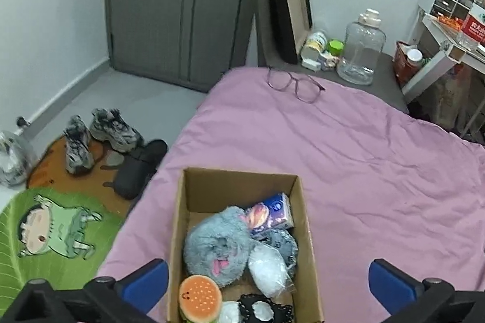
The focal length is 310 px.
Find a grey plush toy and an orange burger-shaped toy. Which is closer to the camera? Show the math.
Grey plush toy: at (216, 247), depth ≈ 36.2 cm
Orange burger-shaped toy: at (201, 299), depth ≈ 31.9 cm
Compare the depths: 31.9 < 36.2
Closer to the camera: orange burger-shaped toy
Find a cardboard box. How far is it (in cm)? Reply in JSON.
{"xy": [205, 191], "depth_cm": 41.6}
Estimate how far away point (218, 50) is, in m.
1.289
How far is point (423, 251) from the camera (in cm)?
46.3
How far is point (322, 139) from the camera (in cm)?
60.6
